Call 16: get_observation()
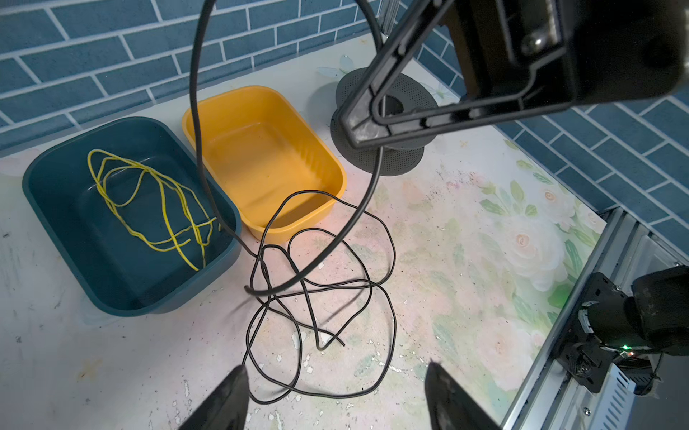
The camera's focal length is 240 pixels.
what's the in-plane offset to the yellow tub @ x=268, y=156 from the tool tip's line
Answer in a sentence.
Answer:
Slide 11.3 centimeters to the left and 1.3 centimeters up.
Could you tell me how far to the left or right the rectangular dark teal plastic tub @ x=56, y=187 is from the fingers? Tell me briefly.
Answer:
From here, 35.3 centimeters to the left.
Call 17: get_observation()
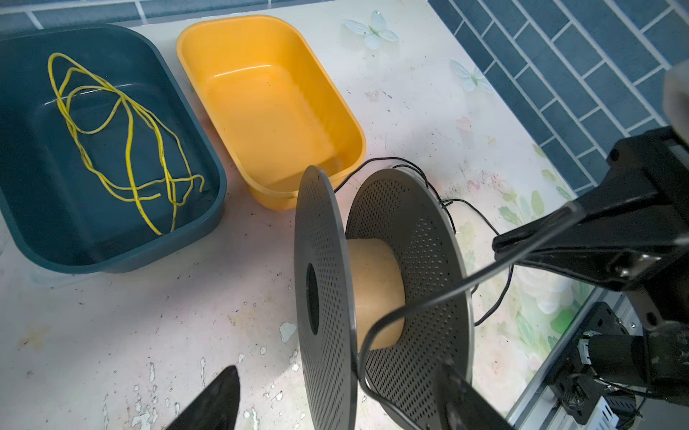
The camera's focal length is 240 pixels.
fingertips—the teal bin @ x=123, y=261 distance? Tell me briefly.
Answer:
Around 21.2 centimeters to the teal bin @ x=123, y=261.
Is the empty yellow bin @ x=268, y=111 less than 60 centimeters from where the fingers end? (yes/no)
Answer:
Yes
